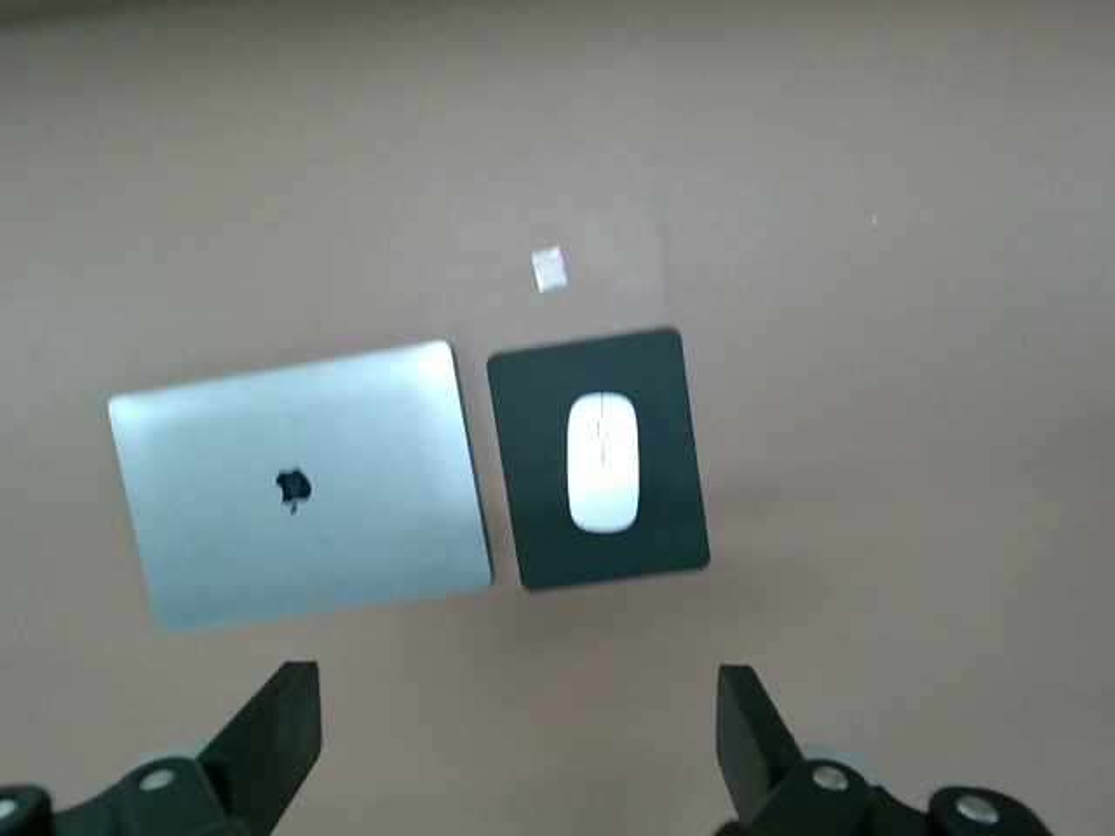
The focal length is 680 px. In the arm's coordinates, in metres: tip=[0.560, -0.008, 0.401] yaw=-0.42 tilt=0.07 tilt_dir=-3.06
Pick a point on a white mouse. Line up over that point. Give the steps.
White mouse: pixel (601, 443)
Spot straight below the gripper: (580, 443)
Offset right in the picture ≈ 0.018 m
Offset up in the picture ≈ 0.001 m
Picture right, in the arm's axes = (cos(yaw), sin(yaw)) = (cos(-0.42), sin(-0.42)) = (0.913, -0.408)
Picture up, in the arm's axes = (-sin(yaw), cos(yaw)) = (0.408, 0.913)
Move = offset right * picture right + offset up * picture up = 0.018 * (0.913, -0.408) + 0.001 * (0.408, 0.913) = (0.017, -0.006) m
New position = tip + move = (0.560, -0.008) + (0.017, -0.006) = (0.577, -0.014) m
Distance to move = sqrt(0.017^2 + (-0.006)^2) = 0.018 m
Lined up before moving (within 0.02 m)? 0.018 < 0.02, so yes
